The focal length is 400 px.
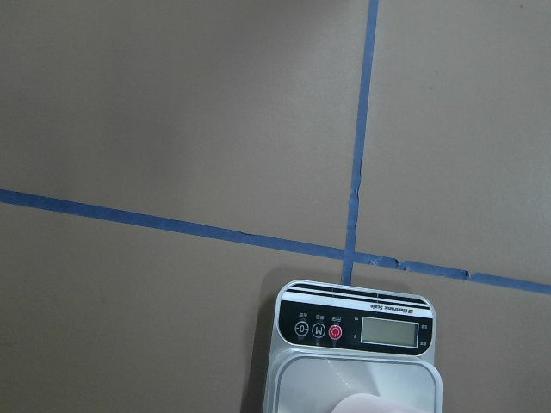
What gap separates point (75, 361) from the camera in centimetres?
30.0

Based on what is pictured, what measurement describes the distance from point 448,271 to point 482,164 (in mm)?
121

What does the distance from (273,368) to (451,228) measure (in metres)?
0.22

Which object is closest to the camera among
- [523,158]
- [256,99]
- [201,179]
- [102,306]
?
[102,306]

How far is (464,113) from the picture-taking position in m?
0.42

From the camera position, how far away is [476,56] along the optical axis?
0.44 meters

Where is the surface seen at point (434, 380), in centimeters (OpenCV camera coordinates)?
(13.2, 14.3, 33.3)

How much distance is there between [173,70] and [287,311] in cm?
22.9

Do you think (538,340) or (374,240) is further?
(538,340)

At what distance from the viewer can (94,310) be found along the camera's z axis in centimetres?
30.8

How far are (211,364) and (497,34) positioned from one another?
0.46m

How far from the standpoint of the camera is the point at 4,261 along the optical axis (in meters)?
0.30

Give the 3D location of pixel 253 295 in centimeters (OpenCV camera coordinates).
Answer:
(-1.9, 7.4, 34.1)

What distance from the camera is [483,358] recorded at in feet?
1.27

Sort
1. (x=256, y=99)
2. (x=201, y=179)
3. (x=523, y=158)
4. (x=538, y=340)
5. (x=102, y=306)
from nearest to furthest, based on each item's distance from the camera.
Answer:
(x=102, y=306) < (x=201, y=179) < (x=256, y=99) < (x=538, y=340) < (x=523, y=158)

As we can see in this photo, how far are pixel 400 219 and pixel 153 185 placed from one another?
0.23 meters

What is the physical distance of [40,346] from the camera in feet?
0.97

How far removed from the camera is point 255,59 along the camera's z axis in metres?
0.37

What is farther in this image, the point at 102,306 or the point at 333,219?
the point at 333,219

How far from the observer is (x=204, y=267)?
0.33 m

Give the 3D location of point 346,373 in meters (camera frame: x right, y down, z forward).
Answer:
(0.055, 0.130, 0.315)

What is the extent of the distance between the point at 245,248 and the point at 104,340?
13.1cm

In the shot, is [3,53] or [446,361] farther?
[446,361]
